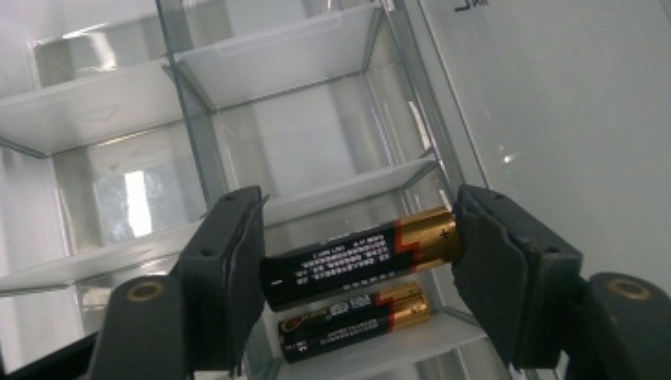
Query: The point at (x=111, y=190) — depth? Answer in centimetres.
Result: 14.6 cm.
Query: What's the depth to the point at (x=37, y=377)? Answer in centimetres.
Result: 5.6 cm.
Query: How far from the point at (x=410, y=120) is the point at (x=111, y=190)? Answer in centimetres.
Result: 11.5 cm.
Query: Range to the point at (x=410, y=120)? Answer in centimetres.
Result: 15.5 cm.
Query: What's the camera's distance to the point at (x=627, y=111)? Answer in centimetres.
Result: 16.0 cm.
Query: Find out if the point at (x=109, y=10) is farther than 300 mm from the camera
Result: Nope.
